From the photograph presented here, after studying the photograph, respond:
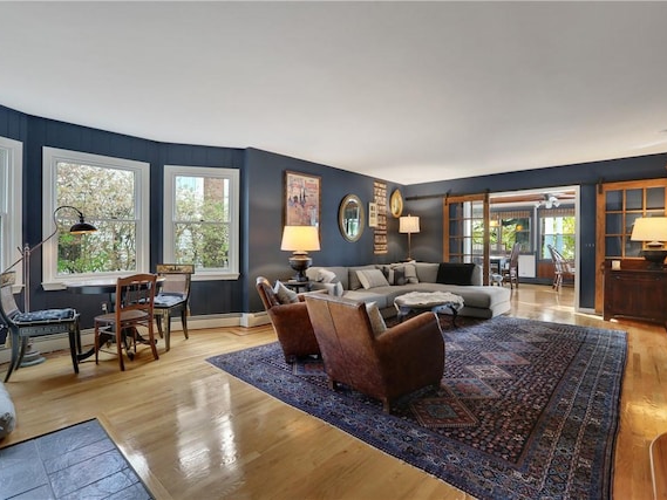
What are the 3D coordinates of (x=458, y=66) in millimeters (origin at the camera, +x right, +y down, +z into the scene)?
(882, -1292, 2447)

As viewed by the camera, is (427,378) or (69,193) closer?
(427,378)

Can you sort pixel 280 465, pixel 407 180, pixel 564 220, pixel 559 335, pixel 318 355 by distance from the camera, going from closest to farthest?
pixel 280 465, pixel 318 355, pixel 559 335, pixel 407 180, pixel 564 220

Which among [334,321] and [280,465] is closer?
[280,465]

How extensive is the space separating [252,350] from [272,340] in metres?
0.44

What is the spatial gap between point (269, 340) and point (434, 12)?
347cm

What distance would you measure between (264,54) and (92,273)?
3278 millimetres

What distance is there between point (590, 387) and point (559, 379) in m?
0.21

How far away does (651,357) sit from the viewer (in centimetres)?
335

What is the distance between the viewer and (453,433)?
206 centimetres

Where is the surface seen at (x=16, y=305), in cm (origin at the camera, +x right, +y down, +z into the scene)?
(-305, 53, 347)

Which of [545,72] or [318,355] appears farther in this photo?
[318,355]

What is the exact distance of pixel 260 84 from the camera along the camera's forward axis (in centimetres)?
282

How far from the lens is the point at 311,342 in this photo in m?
3.25

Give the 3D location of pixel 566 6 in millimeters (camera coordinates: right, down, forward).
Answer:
(1224, -1278, 1813)

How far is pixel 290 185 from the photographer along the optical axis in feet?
17.1

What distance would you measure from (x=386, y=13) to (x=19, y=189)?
3761 millimetres

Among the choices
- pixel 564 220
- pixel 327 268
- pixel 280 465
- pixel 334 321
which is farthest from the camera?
pixel 564 220

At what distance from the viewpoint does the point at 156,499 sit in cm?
160

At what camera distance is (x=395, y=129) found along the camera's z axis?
3.87 m

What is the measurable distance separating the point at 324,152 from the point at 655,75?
138 inches

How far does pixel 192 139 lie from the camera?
4.42 metres

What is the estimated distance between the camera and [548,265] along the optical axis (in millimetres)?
9332
